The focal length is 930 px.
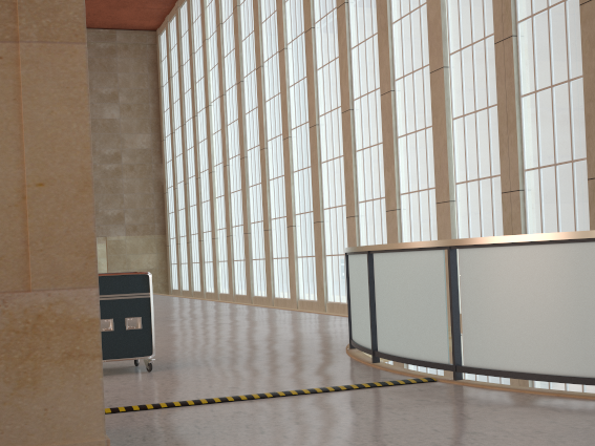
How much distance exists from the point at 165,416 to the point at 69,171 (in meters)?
3.26

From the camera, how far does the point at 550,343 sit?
10.1 m

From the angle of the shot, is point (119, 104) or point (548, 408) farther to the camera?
point (119, 104)

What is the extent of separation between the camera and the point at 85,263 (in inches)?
310

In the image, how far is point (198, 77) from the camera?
52002 millimetres

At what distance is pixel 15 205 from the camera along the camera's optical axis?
7.74m

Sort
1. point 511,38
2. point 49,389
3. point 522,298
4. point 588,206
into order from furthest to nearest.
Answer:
point 511,38, point 588,206, point 522,298, point 49,389

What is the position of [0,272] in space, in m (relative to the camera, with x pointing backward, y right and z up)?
(-7.67, -2.44, -0.41)

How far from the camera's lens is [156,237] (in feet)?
204

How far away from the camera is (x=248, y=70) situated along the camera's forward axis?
1674 inches

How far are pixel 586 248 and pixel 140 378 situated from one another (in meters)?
6.75

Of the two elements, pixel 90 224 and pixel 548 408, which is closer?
pixel 90 224

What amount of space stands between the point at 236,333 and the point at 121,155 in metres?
42.5

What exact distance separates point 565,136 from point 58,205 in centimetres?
1410

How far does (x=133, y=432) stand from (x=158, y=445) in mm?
787

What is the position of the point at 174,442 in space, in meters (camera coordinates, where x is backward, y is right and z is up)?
(-8.40, -1.12, -2.00)

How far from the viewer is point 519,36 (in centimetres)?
2113

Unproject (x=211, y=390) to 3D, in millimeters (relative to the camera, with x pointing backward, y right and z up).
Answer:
(-11703, -1090, -2129)

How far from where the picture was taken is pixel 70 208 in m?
7.85

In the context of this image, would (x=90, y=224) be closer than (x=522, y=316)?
Yes

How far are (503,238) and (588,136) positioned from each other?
8.91 meters

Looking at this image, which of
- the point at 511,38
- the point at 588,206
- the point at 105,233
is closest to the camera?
the point at 588,206

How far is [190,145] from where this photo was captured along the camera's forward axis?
54.8m
